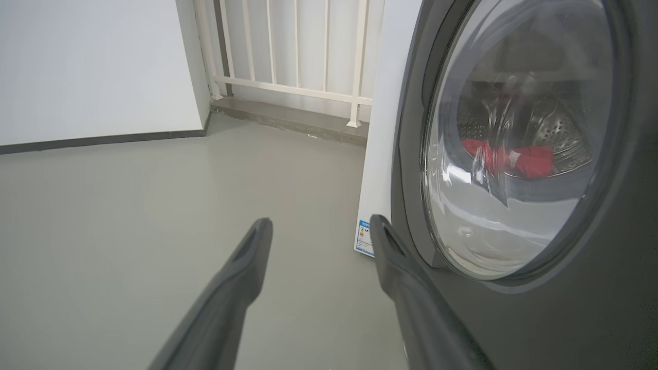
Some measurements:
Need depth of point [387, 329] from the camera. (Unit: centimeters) 52.7 centimeters
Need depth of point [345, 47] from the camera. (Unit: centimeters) 117.5 centimeters
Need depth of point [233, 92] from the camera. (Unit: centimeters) 166.0 centimeters
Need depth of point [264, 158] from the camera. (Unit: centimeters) 122.4 centimeters
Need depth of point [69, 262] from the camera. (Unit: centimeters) 65.7 centimeters
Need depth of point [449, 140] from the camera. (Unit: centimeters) 44.9 centimeters
